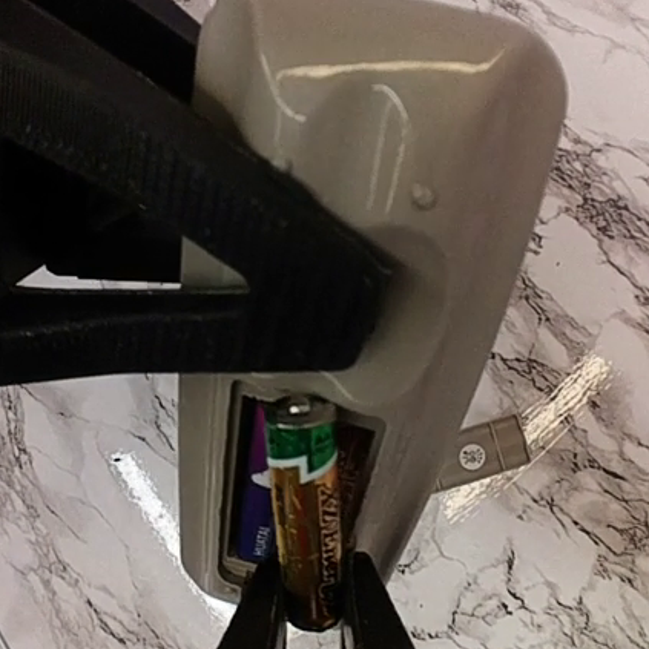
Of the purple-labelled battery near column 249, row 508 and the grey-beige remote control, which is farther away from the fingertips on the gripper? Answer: the grey-beige remote control
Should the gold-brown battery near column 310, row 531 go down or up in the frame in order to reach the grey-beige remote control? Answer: up
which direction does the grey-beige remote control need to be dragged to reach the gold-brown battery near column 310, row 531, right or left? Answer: left
